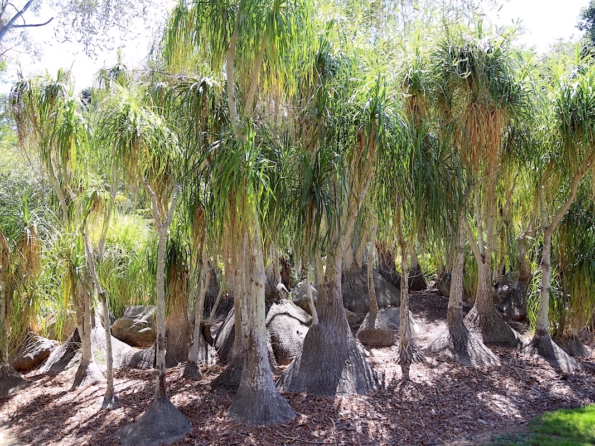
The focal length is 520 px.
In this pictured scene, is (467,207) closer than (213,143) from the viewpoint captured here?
No

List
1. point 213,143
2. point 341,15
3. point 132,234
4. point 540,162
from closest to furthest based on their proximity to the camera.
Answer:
1. point 213,143
2. point 341,15
3. point 540,162
4. point 132,234

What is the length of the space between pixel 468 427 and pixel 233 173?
3461 millimetres

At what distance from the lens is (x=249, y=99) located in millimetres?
5045

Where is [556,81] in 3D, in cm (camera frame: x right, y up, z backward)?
(349, 192, -701)

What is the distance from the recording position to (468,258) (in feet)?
34.7

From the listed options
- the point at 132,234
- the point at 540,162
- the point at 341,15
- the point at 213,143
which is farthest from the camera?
the point at 132,234

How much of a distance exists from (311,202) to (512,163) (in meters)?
3.90

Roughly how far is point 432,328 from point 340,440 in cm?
504

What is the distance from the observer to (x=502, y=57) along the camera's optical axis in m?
6.26

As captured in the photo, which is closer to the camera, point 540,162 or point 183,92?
point 183,92

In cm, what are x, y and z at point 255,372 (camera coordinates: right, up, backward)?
(-43, -150, -519)

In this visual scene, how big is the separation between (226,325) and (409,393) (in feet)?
10.2

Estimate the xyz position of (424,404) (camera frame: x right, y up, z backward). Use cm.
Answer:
(140, -201, -574)

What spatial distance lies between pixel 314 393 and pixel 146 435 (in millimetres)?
1895

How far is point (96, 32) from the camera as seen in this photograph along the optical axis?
6.83 m

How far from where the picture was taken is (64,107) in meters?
5.38

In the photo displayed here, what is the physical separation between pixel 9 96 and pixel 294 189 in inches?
131

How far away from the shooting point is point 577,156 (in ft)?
22.0

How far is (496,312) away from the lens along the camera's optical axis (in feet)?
27.3

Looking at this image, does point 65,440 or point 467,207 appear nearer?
point 65,440

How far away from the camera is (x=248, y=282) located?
5704 mm

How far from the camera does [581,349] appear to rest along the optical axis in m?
7.78
